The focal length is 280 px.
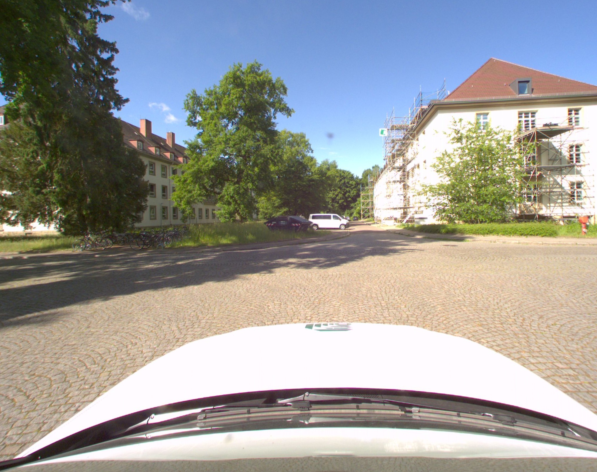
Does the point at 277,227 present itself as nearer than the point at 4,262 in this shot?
No

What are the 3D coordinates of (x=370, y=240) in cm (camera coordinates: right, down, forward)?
(458, 24, 1754)

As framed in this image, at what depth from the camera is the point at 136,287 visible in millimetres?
7159

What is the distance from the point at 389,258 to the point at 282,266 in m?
3.74

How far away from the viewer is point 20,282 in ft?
28.7

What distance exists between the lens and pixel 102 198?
2441 centimetres

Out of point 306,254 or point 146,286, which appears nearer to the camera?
point 146,286

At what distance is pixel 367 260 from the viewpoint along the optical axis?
31.2 feet

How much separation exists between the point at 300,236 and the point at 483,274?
14.9 meters

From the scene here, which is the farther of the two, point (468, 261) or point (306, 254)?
point (306, 254)

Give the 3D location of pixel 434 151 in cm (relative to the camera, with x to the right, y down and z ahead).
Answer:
(1207, -736, 2354)

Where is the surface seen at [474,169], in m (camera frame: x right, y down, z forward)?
(14.08, -5.21, 21.04)

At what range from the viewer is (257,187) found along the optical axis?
36.7 meters

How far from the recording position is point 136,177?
27.4 meters

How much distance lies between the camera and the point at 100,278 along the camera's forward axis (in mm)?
8560

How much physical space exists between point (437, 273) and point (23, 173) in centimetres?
2704

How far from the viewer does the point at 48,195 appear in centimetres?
2154

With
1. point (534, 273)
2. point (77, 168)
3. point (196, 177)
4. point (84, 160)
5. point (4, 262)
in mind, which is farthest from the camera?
point (196, 177)

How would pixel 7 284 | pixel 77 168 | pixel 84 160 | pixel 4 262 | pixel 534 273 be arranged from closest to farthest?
pixel 534 273
pixel 7 284
pixel 4 262
pixel 84 160
pixel 77 168

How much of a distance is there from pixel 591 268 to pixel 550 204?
2422 cm

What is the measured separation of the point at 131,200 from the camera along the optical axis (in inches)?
1105

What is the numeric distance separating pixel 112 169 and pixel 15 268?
14.2 metres

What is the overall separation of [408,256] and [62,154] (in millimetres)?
24248
